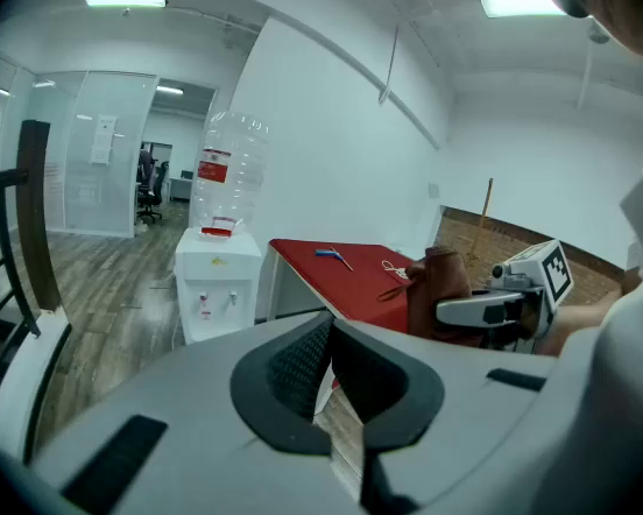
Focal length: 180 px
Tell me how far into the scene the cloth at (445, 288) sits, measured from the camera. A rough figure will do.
Approximately 162 mm.
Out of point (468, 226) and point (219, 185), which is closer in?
Point (219, 185) is closer to the camera.
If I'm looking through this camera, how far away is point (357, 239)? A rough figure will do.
Roughly 1544 mm from the viewpoint.
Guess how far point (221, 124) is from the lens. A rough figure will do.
431 mm.
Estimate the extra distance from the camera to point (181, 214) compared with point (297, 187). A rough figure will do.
2228 mm farther.
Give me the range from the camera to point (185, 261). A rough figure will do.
487 mm or so.
